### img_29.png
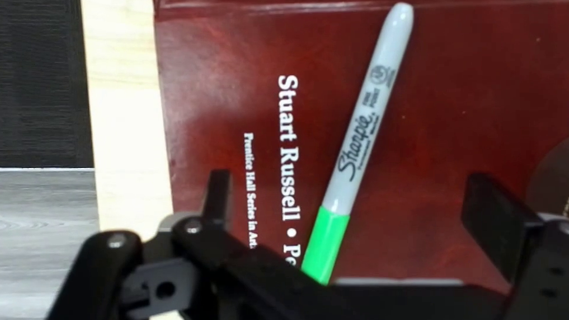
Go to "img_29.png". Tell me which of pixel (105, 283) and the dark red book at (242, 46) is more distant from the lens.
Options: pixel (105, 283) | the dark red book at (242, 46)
the dark red book at (242, 46)
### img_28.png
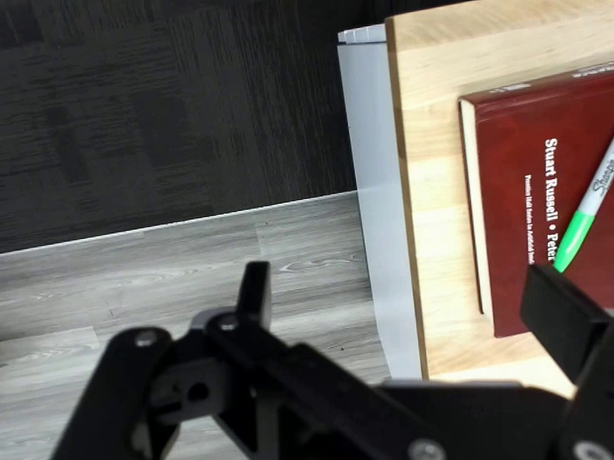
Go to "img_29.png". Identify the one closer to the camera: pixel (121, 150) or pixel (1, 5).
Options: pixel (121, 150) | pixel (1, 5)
pixel (121, 150)
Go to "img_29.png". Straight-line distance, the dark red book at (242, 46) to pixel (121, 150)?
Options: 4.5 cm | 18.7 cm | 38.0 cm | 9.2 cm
9.2 cm
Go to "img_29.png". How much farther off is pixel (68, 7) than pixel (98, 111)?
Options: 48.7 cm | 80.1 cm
80.1 cm
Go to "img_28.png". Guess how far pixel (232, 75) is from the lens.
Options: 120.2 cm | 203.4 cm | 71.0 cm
120.2 cm
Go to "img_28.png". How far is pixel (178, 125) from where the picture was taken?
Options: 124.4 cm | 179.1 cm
124.4 cm
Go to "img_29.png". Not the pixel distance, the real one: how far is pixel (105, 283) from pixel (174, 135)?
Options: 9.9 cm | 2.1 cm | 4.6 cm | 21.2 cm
9.9 cm
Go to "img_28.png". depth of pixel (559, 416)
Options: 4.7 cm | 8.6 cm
8.6 cm
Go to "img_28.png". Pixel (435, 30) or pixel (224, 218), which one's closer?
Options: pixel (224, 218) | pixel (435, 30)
pixel (435, 30)
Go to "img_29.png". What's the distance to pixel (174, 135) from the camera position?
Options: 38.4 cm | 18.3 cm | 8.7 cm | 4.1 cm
18.3 cm
